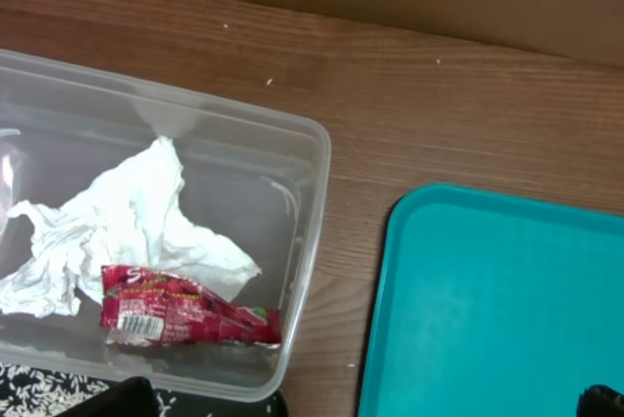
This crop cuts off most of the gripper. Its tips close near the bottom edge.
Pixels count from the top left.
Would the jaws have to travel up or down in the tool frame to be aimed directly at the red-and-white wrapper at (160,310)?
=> For pointing at the red-and-white wrapper at (160,310), the required vertical shift in the end effector's frame is down.
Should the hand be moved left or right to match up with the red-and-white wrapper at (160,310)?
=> Relative to the end effector, the red-and-white wrapper at (160,310) falls on the left.
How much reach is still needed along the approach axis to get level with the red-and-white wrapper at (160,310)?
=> Depth-wise, along the approach, the red-and-white wrapper at (160,310) lies in front of the fingers by 7.9 in.
